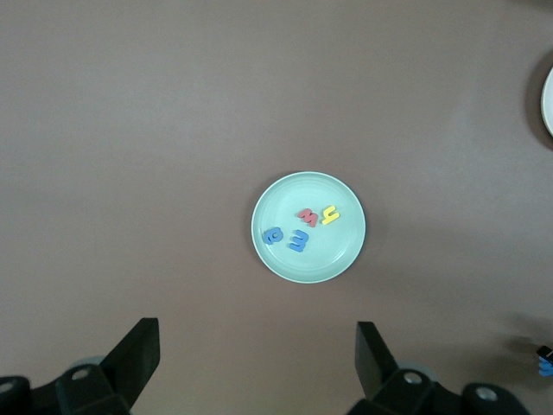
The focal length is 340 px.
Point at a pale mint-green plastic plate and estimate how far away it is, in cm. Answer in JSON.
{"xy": [333, 245], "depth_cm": 60.8}
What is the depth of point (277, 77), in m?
0.577
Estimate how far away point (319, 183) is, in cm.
59.1
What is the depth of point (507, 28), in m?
0.556
